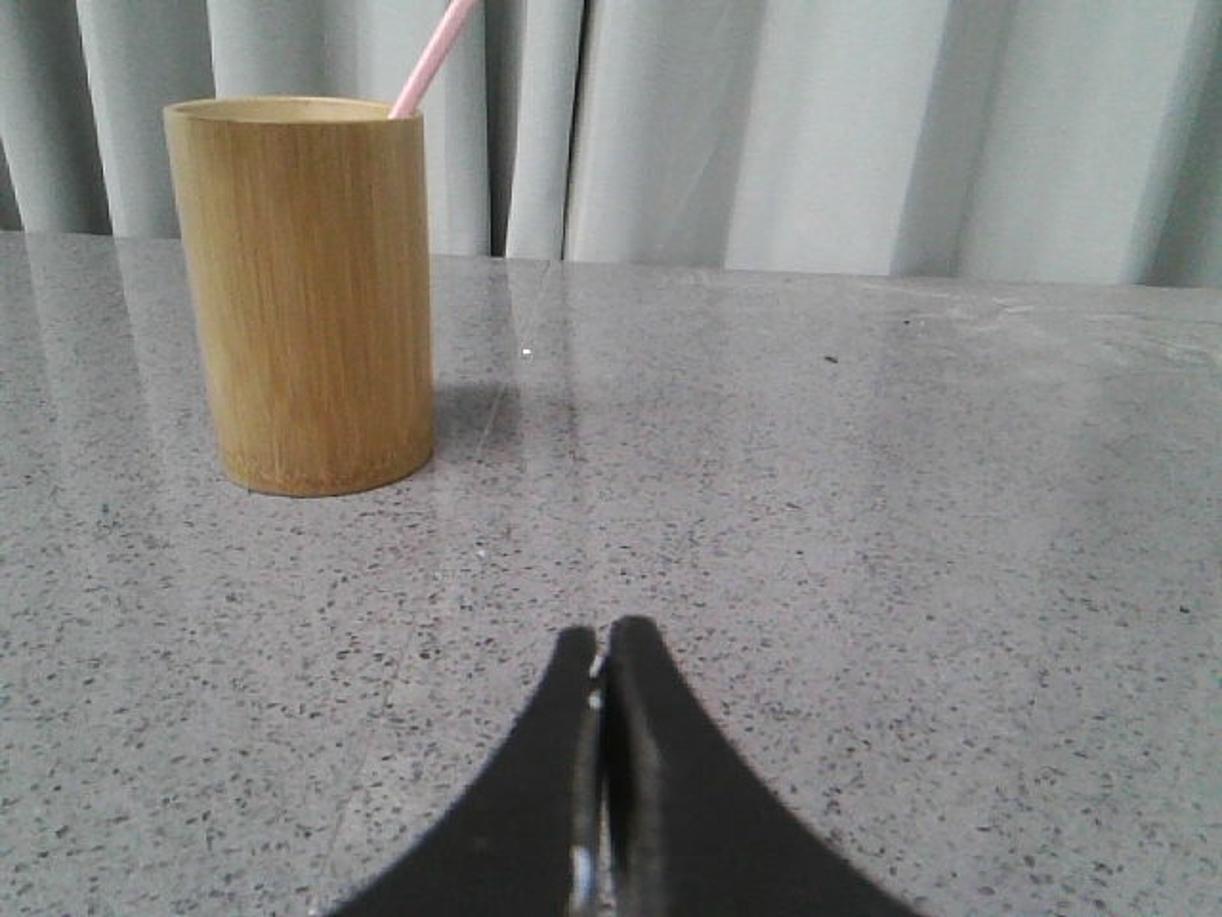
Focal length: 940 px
**width check, the bamboo cylinder near column 298, row 191 vs 5 inches: is it wider
Reply YES or NO.**
NO

**Please tell me how long the bamboo cylinder near column 298, row 191 is. Measure in inches.**
I'd say 6 inches.

**From this vantage point, how far off is the thin pale pink chopstick near column 443, row 39, in inches?**
12 inches.

**Checking: how far is the bamboo cylinder near column 298, row 191 from my camera right now, in inches?**
I'd say 11 inches.

